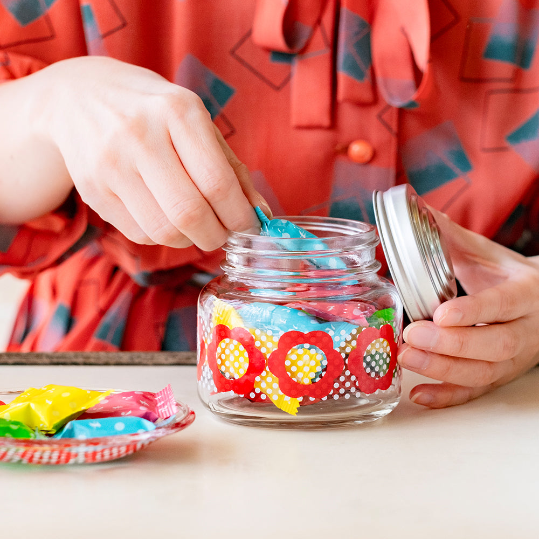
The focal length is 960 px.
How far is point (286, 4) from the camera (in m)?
0.518
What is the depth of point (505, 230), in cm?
58.1
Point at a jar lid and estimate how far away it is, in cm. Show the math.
Position in the image: (413, 251)
Opposite edges: (392, 187), (432, 317)
Apparent size = √((432 - 392)² + (317 - 187)²) = 136 px
Physical size ≈ 6.0 cm
Distance = focal length × physical size / apparent size = 960 × 6.0 / 136 = 42.4 cm
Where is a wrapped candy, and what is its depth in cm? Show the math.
Position in the image: (104, 427)
Opposite edges: (56, 433), (154, 424)
Apparent size = √((154 - 56)² + (433 - 424)²) = 98 px
Physical size ≈ 3.9 cm
Distance = focal length × physical size / apparent size = 960 × 3.9 / 98 = 38.2 cm
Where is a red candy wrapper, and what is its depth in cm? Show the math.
Position in the image: (136, 405)
Opposite edges: (77, 418), (174, 402)
Apparent size = √((174 - 77)² + (418 - 402)²) = 98 px
Physical size ≈ 4.1 cm
Distance = focal length × physical size / apparent size = 960 × 4.1 / 98 = 40.2 cm
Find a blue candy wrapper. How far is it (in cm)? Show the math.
Position in the image: (290, 320)
Opposite edges: (237, 310), (356, 328)
Apparent size = √((356 - 237)² + (328 - 310)²) = 120 px
Physical size ≈ 5.1 cm
Distance = focal length × physical size / apparent size = 960 × 5.1 / 120 = 40.8 cm
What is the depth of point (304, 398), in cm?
41.2
